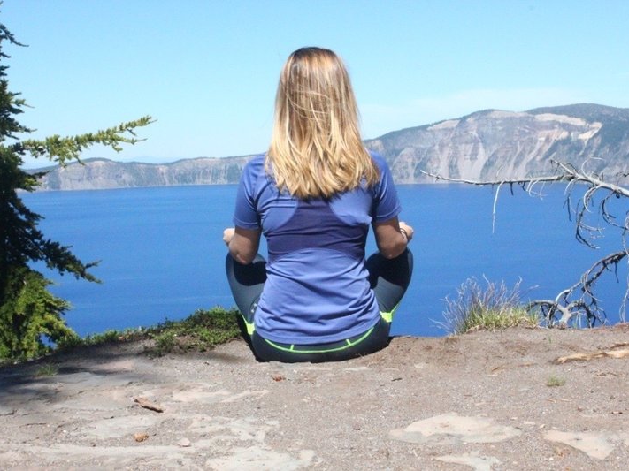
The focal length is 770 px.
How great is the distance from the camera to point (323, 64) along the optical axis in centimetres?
435

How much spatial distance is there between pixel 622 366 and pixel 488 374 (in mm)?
776

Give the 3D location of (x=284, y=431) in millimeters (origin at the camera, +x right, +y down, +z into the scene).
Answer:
(-139, 904, 3546)

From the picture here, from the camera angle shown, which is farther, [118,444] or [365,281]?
[365,281]

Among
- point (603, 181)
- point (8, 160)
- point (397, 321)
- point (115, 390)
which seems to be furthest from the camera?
point (397, 321)

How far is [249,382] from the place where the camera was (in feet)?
14.6

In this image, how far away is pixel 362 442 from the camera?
3.38 m

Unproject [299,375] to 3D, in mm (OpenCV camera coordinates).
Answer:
(-88, 819, 4515)

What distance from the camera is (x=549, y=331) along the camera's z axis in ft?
19.1

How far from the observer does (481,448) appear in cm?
327

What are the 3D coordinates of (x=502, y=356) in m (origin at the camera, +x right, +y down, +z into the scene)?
(1.19, 0.77, 4.89)

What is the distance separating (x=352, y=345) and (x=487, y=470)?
1.81 m

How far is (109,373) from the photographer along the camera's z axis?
4.85m

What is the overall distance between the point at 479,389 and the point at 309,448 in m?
1.23

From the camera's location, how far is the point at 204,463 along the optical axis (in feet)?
10.4

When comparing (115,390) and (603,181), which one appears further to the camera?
(603,181)

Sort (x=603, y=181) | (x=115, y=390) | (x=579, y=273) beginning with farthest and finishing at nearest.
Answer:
(x=579, y=273) > (x=603, y=181) > (x=115, y=390)

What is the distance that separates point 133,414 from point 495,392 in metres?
1.88

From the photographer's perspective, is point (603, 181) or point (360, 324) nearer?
point (360, 324)

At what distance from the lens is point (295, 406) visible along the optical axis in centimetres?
393

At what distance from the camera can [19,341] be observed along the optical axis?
12498 millimetres

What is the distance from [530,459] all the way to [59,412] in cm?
233

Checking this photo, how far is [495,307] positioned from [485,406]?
11.2 ft
